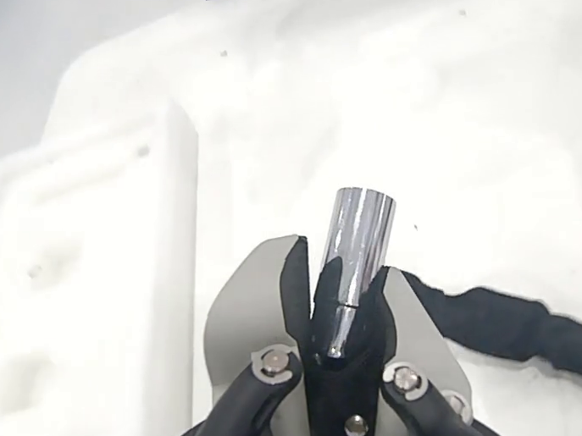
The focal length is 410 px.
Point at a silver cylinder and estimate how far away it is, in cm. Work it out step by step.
Location: (359, 229)
Endpoints: (331, 358), (368, 189)
Size in pixels = sqrt((368 - 331)**2 + (358 - 189)**2) = 173 px
Real size ~ 5.3 cm
Distance = focal length * real size / size in pixels = 410 * 5.3 / 173 = 12.6 cm
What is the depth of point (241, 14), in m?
0.480
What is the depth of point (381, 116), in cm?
33.7
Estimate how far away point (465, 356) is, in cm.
22.7
